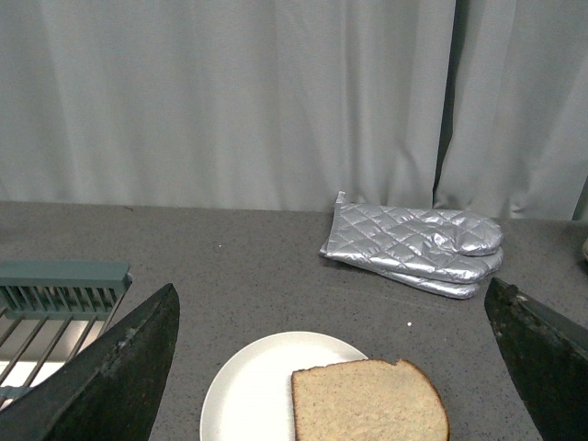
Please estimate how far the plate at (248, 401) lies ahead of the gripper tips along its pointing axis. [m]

0.149 m.

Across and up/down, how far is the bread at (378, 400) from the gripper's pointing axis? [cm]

You'd move 7.0 cm to the right and 24.6 cm down.

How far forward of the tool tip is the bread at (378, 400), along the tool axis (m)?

0.136 m or so.

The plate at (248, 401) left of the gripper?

Yes.

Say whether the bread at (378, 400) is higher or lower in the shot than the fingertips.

The bread at (378, 400) is lower in the shot.

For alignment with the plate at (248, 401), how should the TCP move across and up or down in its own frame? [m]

In the gripper frame, pointing the fingers straight at the plate at (248, 401) calls for a shift of 0.055 m to the left and 0.267 m down.

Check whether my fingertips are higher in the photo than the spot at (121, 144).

No.

